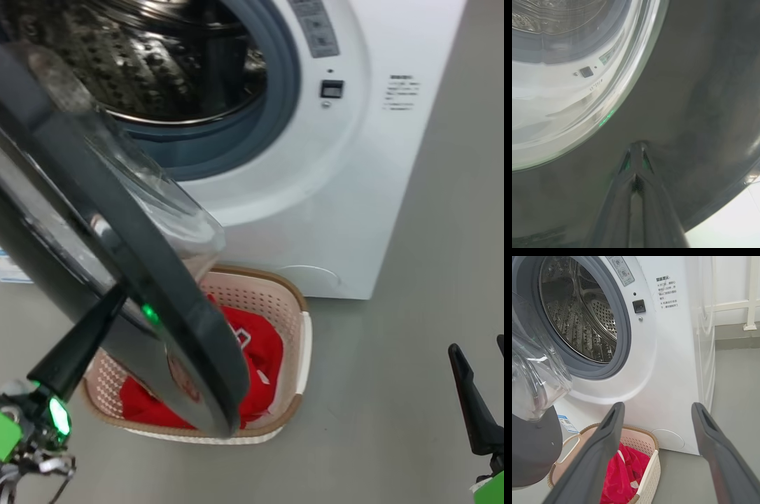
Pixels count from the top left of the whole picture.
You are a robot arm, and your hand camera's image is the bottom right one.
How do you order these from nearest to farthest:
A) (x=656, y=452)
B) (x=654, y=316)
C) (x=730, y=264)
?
(x=654, y=316), (x=656, y=452), (x=730, y=264)

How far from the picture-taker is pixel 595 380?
528 mm

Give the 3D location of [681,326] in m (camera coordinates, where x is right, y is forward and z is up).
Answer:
(0.083, 0.304, 0.096)

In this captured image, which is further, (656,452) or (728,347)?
(728,347)

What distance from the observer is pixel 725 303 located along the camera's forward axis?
1.103 m

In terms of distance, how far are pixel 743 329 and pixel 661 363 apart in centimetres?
103.5

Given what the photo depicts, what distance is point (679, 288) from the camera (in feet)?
0.901

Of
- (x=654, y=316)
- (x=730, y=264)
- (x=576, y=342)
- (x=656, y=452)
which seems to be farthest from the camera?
(x=730, y=264)

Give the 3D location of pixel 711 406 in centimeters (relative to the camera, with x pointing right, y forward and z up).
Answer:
(32.5, 68.9, -11.3)

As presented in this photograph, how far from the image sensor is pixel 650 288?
0.293 m

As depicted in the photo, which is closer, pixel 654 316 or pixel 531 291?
pixel 654 316

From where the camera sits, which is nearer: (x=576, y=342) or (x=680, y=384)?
(x=680, y=384)

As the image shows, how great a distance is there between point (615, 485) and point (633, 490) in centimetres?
5.1

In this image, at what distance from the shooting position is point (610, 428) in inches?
3.44

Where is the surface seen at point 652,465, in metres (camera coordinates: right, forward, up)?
(0.040, 0.404, -0.213)

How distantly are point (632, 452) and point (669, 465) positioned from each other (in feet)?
0.444

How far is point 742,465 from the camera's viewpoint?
6.0 centimetres

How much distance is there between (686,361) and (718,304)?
1.016m

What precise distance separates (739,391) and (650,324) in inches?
24.48

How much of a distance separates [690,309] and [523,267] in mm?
407

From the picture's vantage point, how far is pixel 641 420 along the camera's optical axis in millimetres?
513

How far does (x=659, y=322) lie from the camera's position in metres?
0.319

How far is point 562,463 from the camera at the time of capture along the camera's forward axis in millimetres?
519
